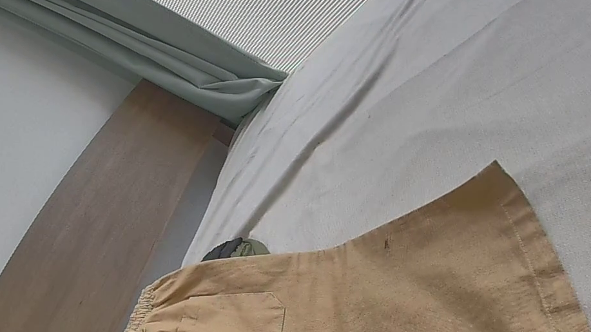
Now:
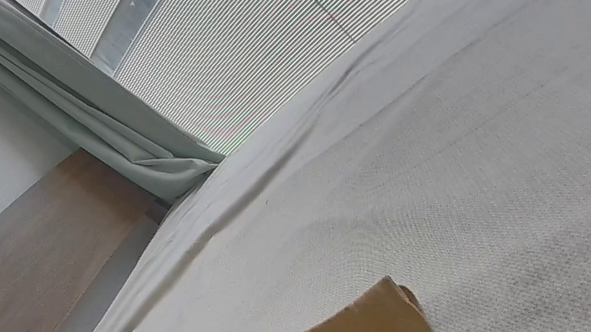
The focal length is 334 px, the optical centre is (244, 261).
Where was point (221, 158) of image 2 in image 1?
[284, 75]
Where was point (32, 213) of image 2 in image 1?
[112, 146]
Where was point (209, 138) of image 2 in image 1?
[266, 56]
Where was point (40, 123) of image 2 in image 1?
[98, 61]
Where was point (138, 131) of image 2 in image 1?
[200, 57]
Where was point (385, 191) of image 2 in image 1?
[476, 110]
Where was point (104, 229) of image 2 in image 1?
[180, 153]
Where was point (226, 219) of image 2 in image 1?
[326, 131]
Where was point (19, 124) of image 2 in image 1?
[78, 65]
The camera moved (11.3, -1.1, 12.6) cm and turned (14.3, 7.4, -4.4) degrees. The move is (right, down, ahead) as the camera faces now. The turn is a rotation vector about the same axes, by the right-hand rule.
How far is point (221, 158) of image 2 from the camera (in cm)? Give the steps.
Match in image 1: (284, 75)
Lens distortion: too large to triangulate
Depth ≈ 121.4 cm
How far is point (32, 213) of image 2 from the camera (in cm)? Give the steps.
Match in image 1: (112, 146)
Lens distortion: too large to triangulate
Depth ≈ 101.8 cm
